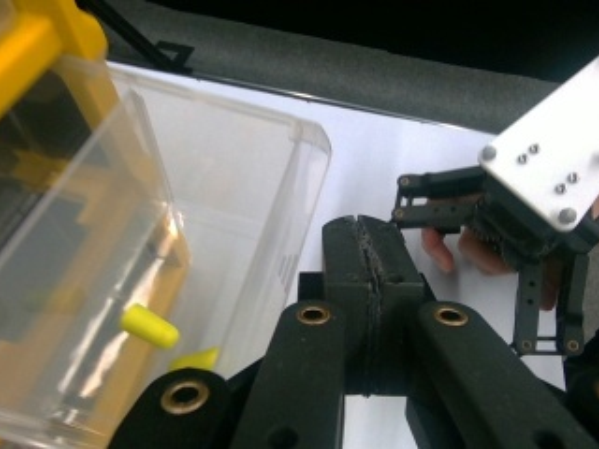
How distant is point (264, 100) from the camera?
1.440ft

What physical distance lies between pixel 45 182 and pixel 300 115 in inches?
10.35

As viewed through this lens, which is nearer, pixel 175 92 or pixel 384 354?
pixel 384 354

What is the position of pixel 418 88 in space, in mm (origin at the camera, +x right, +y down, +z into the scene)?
(396, -452, 1329)

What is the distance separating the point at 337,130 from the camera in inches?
16.45

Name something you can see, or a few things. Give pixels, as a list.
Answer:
- clear plastic drawer (206, 208)

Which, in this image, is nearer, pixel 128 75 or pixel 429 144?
pixel 128 75

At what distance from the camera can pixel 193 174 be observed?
197 mm

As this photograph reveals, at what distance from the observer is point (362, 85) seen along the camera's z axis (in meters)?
1.338

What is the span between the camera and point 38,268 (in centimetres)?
13.7

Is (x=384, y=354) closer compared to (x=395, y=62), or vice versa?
(x=384, y=354)

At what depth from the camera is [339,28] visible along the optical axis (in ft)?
4.447

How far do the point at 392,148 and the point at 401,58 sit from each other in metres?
1.148

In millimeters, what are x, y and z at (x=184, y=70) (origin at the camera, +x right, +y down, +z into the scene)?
(-366, -495, 1317)

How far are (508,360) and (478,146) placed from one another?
15.61 inches

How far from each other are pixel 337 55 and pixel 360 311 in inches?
57.67

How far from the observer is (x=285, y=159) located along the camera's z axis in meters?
0.171

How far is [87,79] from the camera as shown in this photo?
165mm
